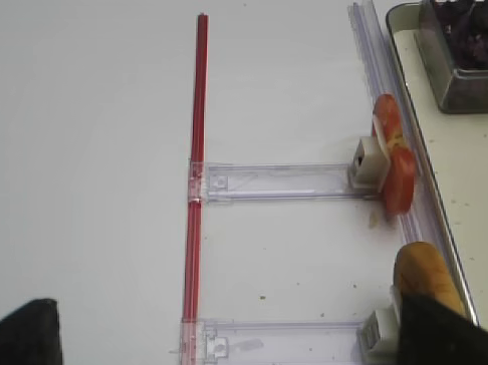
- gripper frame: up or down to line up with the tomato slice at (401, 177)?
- Down.
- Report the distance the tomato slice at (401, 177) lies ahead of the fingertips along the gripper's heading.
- 8.6 inches.
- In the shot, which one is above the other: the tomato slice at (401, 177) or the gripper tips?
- The tomato slice at (401, 177).
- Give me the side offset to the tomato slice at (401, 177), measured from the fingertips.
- 4.7 inches to the right.
